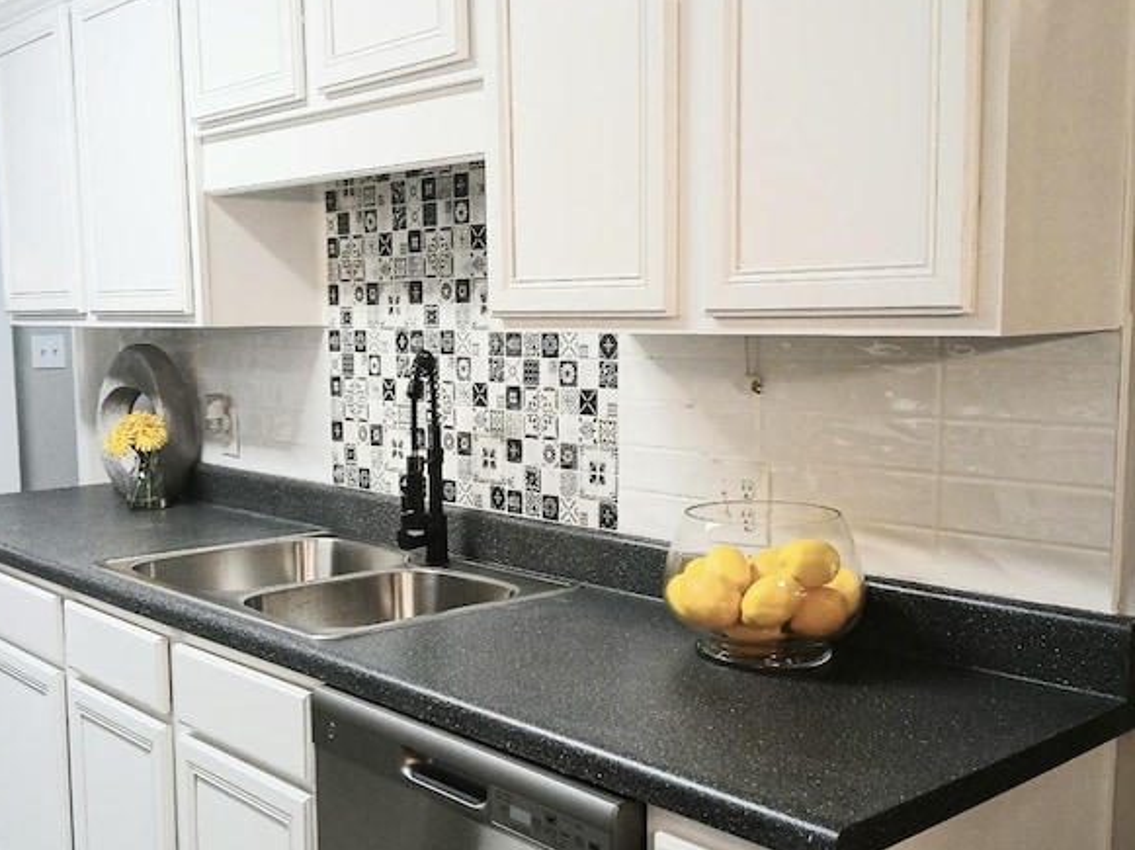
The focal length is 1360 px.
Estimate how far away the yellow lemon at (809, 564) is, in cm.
169.5
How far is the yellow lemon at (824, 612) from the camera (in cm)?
170.1
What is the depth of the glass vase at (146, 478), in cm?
320.5
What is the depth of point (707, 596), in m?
1.731
